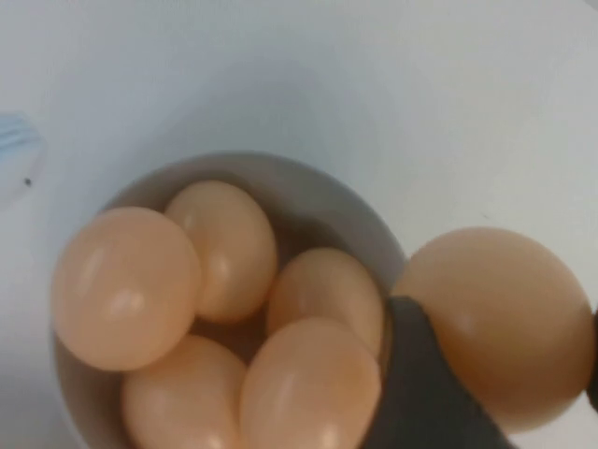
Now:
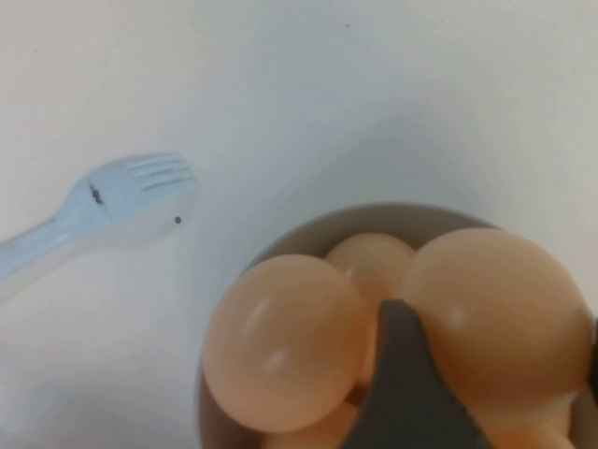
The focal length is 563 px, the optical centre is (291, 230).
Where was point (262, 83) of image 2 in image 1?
[112, 37]
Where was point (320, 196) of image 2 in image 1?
[177, 149]
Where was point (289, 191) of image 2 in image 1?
[147, 145]
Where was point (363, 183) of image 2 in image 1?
[218, 134]
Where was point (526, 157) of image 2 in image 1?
[366, 101]
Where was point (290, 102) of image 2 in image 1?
[142, 56]
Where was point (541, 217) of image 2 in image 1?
[379, 156]
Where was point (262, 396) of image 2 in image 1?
[112, 338]
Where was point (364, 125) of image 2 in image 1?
[217, 77]
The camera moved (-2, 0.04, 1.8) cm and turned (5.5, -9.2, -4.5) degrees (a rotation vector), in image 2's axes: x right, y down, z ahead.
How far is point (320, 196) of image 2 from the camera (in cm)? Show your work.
Same point in image 1: (177, 149)
Lens distortion: small
With the camera's turn undone = (177, 149) rotated by (-5.5, 9.2, 4.5) degrees = (274, 200)
Parallax in x = 274 - 320 = -46 px
Pixels from centre = 274 - 291 = -17 px
Depth = (focal length · move right - pixels from centre · move ahead) / parallax = (563 · (-2) - (-17) · 1.8) / (-46) = (-1126 - (-30.6)) / (-46) = -1095.4 / (-46) = 23.8 cm
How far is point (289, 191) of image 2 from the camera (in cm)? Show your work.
Same point in image 1: (147, 145)
Lens distortion: small
With the camera's turn undone = (147, 145) rotated by (-5.5, 9.2, 4.5) degrees = (246, 194)
Parallax in x = 246 - 289 = -43 px
Pixels from centre = 246 - 291 = -45 px
Depth = (focal length · move right - pixels from centre · move ahead) / parallax = (563 · (-2) - (-45) · 1.8) / (-43) = (-1126 - (-81)) / (-43) = -1045 / (-43) = 24.3 cm
